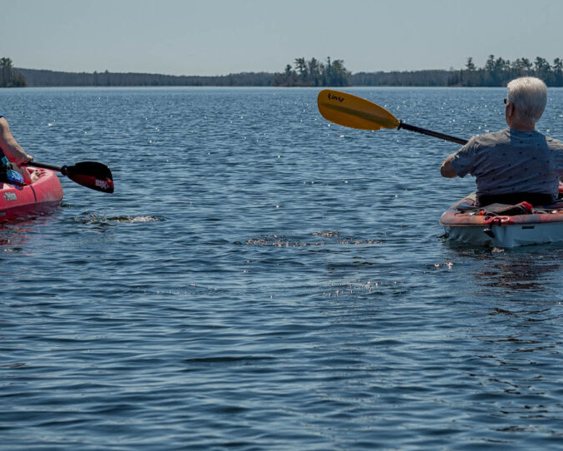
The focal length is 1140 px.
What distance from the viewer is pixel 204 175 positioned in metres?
24.8

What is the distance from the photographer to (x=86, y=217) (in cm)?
1590

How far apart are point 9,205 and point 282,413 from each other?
902 cm

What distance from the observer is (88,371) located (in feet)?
24.2

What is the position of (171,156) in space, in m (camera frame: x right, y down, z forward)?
(-3.06, -1.93, 31.91)

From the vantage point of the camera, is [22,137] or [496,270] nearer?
[496,270]

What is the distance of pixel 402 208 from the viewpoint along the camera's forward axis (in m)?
17.6

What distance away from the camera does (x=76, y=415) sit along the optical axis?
640cm

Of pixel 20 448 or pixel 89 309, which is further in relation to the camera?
pixel 89 309

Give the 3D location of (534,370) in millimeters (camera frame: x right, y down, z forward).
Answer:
(1622, 931, 7272)

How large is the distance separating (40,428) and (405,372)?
7.74ft

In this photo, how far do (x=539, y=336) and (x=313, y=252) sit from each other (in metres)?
4.74

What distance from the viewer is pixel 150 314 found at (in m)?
9.28

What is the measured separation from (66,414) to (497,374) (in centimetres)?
269

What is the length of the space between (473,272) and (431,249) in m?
1.77

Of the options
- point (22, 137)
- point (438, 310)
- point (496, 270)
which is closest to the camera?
point (438, 310)

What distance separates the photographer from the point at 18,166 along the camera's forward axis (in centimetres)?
1516

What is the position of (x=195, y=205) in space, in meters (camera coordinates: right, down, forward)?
(-1.37, -0.32, 18.23)

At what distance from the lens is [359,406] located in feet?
21.4

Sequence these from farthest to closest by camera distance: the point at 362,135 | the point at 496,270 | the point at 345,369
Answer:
the point at 362,135 > the point at 496,270 > the point at 345,369

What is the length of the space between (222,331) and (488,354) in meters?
2.05

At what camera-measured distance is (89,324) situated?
8876 millimetres

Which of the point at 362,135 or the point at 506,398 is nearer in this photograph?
the point at 506,398
